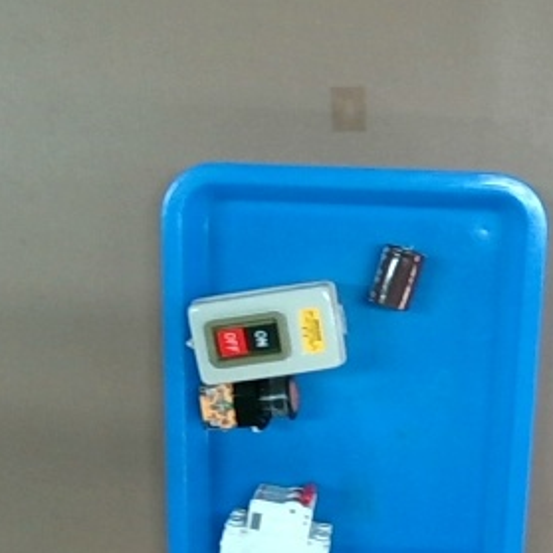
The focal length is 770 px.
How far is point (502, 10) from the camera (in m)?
0.521
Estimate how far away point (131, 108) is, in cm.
53.5
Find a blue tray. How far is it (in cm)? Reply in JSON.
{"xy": [411, 437], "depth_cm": 58.4}
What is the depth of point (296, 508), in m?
0.560
